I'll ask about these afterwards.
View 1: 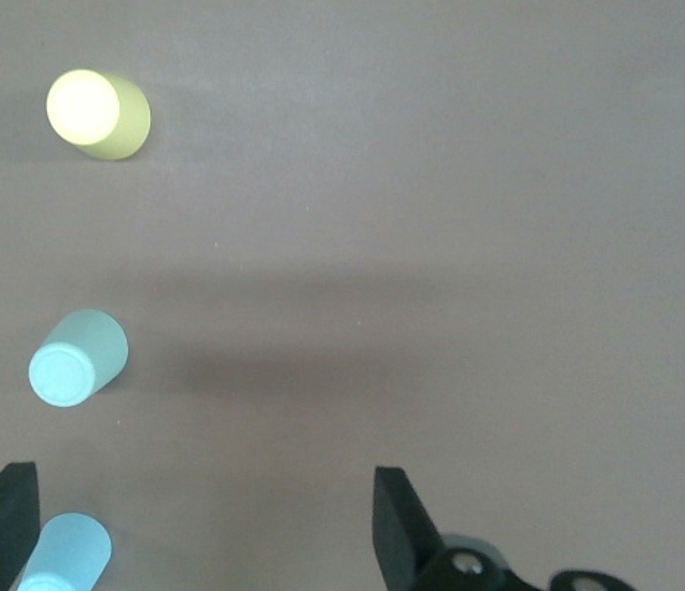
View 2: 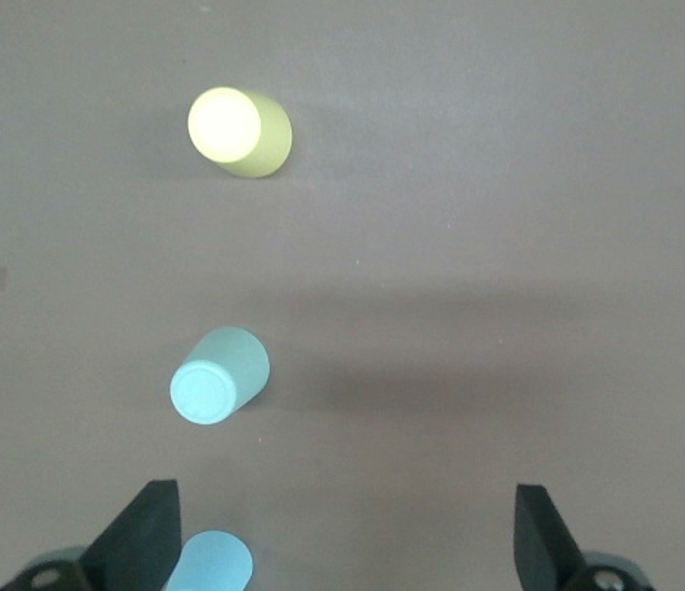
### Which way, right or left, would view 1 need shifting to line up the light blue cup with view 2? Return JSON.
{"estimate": "right"}

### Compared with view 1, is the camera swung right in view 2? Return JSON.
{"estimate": "no"}

